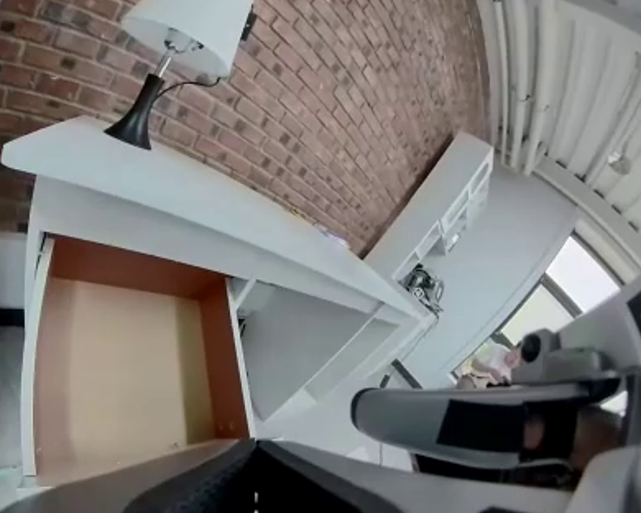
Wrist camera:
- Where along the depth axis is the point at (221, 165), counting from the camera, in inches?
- It's about 33.7 in away.
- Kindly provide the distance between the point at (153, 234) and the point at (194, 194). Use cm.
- Roughly 7.7 cm.
